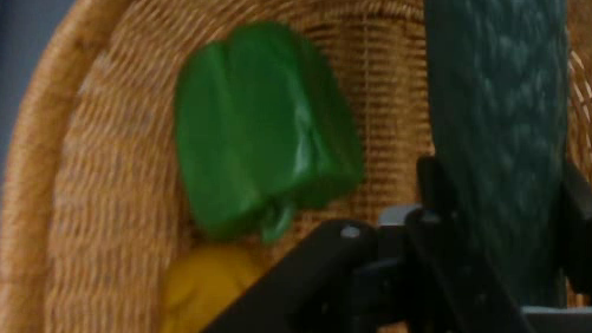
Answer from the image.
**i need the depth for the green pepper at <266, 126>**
Approximately 11.1 inches.

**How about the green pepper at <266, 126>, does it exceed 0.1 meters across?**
No.

